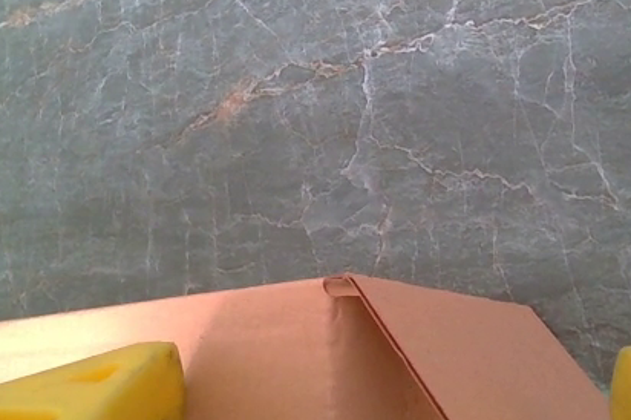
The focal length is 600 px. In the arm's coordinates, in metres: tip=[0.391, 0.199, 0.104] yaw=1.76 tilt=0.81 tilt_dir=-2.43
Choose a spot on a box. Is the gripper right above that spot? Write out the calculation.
Box: at (362, 400)
Spot straight below the gripper: (400, 375)
Error right in the image ≈ -0.004 m
Error up in the image ≈ -0.003 m
Image right, in the arm's axes = (cos(yaw), sin(yaw)) = (cos(1.76), sin(1.76)) = (-0.188, 0.982)
Image up, in the arm's axes = (-sin(yaw), cos(yaw)) = (-0.982, -0.188)
Move = error right * image right + error up * image up = -0.004 * (-0.188, 0.982) + (-0.003) * (-0.982, -0.188) = (0.004, -0.003) m
Goal = tip + move = (0.391, 0.199) + (0.004, -0.003) = (0.395, 0.196) m
Length of the move = sqrt(0.004^2 + (-0.003)^2) = 0.005 m
Lined up (within 0.02 m)? 0.005 < 0.02, so yes
